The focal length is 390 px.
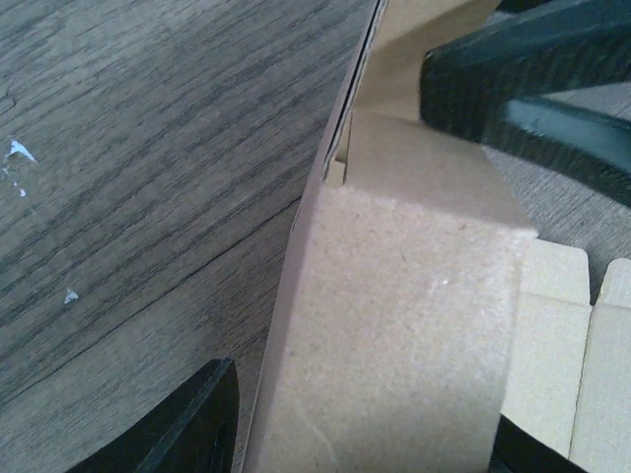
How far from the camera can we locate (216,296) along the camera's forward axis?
0.567 ft

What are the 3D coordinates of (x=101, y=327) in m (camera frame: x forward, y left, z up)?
(0.163, 0.093, -0.037)

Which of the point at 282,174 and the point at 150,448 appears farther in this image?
the point at 282,174

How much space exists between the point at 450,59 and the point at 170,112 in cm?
14.0

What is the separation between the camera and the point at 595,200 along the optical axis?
0.213 metres

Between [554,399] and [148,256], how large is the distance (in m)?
0.219

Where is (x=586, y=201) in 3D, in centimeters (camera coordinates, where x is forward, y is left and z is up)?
(21.2, -14.8, 2.1)

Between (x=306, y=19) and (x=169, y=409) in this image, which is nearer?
(x=169, y=409)

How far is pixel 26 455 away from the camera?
15.6 cm

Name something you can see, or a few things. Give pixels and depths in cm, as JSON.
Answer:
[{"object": "wall", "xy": [414, 296], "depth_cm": 4.8}]

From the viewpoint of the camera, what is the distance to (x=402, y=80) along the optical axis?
0.074 metres

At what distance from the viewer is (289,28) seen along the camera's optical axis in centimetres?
18.2

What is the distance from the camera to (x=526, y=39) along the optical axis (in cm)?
5.8

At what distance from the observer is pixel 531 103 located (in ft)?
0.232

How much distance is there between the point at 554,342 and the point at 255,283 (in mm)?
162

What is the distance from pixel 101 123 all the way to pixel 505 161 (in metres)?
0.197

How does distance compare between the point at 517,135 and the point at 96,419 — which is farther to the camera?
the point at 96,419

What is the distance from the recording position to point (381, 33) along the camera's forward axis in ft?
0.223
